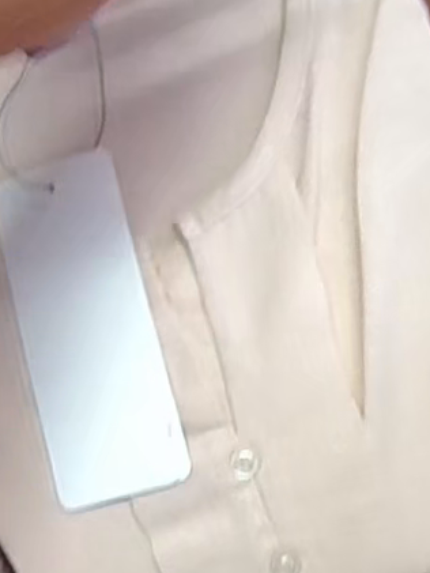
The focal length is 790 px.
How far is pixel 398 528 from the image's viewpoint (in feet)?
0.80

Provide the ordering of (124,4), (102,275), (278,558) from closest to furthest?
(278,558) < (102,275) < (124,4)

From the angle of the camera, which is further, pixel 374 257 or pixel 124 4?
pixel 124 4

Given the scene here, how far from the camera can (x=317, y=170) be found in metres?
0.27

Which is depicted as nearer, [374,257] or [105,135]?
[374,257]

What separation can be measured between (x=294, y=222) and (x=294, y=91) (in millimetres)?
47

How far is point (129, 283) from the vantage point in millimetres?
274

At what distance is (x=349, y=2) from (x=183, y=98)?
65 millimetres

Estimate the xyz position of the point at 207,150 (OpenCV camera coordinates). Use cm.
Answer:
(-0.2, -4.6, 28.3)

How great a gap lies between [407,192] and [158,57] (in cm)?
10.5

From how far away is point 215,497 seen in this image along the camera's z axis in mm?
253

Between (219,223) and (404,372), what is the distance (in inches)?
3.15

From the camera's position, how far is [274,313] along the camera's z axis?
260mm

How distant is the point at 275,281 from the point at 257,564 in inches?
3.69

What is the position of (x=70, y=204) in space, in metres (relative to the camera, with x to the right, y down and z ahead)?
(-0.050, -0.027, 0.285)

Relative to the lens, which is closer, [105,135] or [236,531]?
[236,531]

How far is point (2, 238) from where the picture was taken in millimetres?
286

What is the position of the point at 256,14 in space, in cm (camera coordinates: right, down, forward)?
(1.5, -9.4, 29.5)

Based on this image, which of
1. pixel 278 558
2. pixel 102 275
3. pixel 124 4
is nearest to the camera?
pixel 278 558

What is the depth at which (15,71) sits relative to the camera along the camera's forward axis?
0.31 meters

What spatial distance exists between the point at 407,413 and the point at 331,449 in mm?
27

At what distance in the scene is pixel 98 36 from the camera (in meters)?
0.31

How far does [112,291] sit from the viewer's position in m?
0.28
